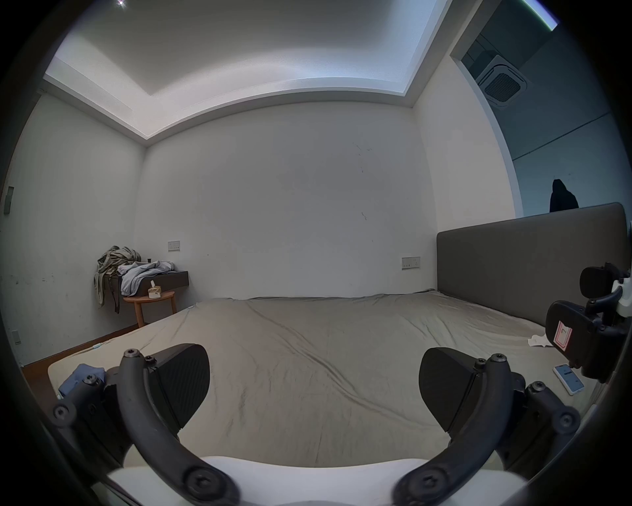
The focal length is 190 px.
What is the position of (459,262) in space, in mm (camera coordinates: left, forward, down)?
(-1015, 1077, 59)

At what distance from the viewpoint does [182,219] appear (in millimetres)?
1512

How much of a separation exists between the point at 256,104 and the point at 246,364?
2089mm

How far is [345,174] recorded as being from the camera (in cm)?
145.8

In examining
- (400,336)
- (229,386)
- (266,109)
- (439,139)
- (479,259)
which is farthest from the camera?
(266,109)

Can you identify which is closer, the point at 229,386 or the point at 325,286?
the point at 229,386

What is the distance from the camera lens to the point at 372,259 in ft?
4.795

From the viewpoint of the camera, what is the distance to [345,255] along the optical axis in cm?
147.0

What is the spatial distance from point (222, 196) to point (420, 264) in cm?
183.7

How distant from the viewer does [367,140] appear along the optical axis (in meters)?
1.446

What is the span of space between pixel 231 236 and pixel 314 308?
930 millimetres

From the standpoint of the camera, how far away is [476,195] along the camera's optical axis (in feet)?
2.956

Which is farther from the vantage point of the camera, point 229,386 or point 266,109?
point 266,109

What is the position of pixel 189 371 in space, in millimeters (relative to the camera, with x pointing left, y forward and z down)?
(59, 63, 54)

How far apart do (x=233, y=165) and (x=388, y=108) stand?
5.365 feet

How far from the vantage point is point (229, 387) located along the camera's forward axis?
0.411 m

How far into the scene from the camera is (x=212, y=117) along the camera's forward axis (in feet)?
4.747

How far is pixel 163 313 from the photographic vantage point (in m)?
1.137

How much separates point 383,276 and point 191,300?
178.5 cm

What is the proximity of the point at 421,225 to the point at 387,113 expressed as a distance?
1166mm

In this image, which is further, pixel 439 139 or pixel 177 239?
pixel 177 239

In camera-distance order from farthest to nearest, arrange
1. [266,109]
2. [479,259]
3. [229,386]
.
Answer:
1. [266,109]
2. [479,259]
3. [229,386]

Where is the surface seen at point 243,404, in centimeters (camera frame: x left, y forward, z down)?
(18.7, 35.3, 38.2)
